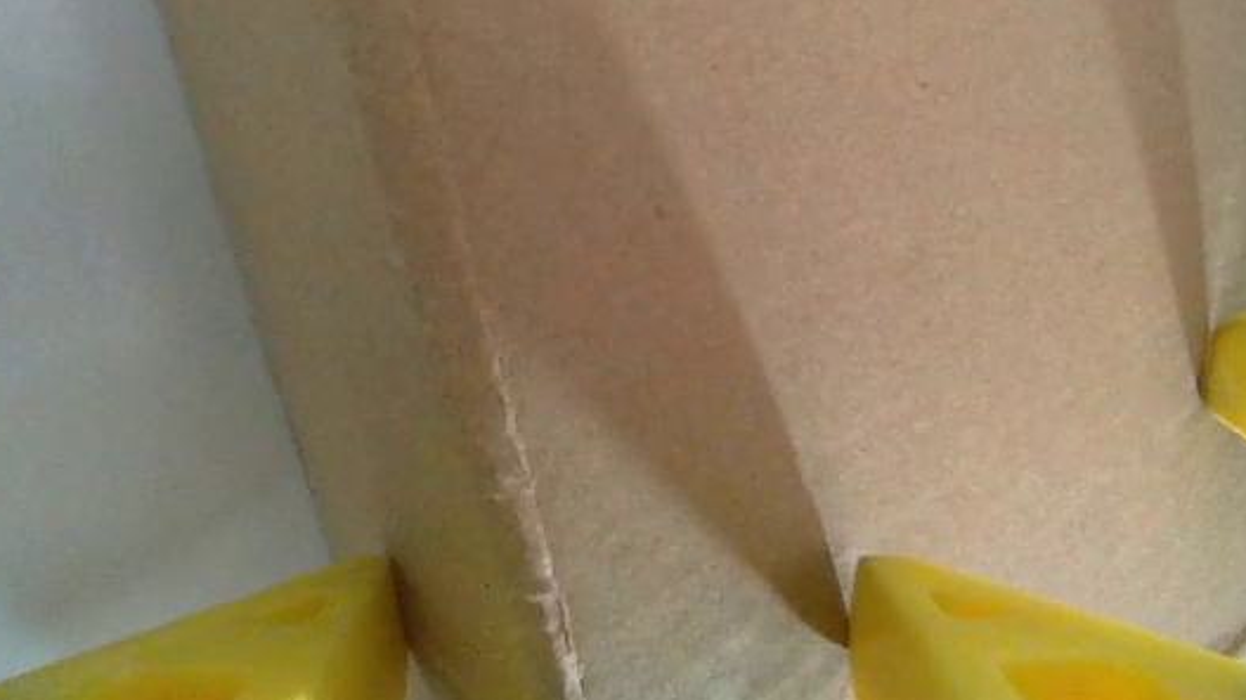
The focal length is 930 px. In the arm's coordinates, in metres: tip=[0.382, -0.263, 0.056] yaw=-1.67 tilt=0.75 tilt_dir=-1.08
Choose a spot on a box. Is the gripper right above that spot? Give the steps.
Box: pixel (750, 114)
Where the gripper would land: (629, 607)
Offset right in the picture ≈ 0.004 m
Offset up in the picture ≈ 0.049 m
Picture right, in the arm's axes = (cos(yaw), sin(yaw)) = (cos(-1.67), sin(-1.67)) = (-0.099, -0.995)
Picture up, in the arm's axes = (-sin(yaw), cos(yaw)) = (0.995, -0.099)
Move = offset right × picture right + offset up × picture up = 0.004 × (-0.099, -0.995) + 0.049 × (0.995, -0.099) = (0.048, -0.009) m
Target = tip + move = (0.382, -0.263) + (0.048, -0.009) = (0.430, -0.272) m
Length of the move = √(0.048² + (-0.009)²) = 0.049 m
Lined up (within 0.02 m)? 0.049 ≥ 0.02, so no
